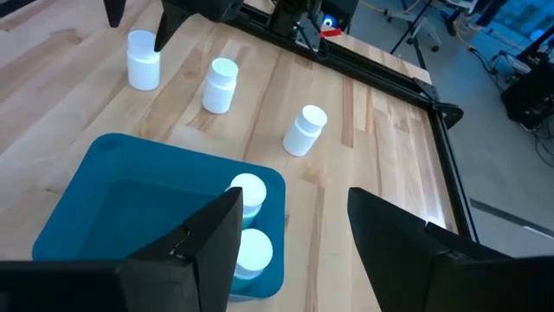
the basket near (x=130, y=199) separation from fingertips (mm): 254
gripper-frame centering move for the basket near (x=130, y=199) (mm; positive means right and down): [-166, 95]
